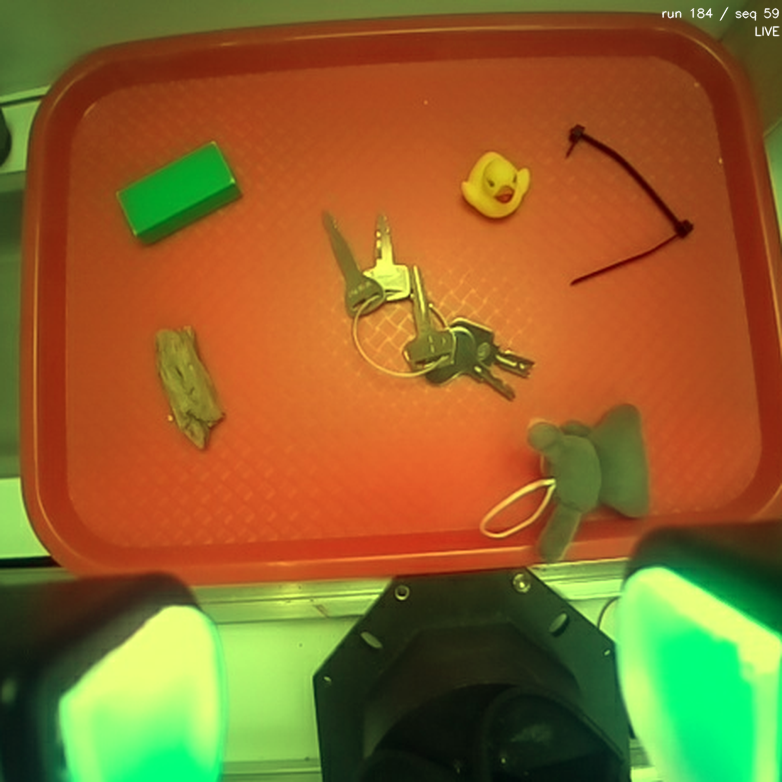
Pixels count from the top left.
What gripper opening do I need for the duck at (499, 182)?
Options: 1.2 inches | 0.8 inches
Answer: 1.2 inches
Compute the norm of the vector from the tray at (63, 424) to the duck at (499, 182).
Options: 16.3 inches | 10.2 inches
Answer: 10.2 inches
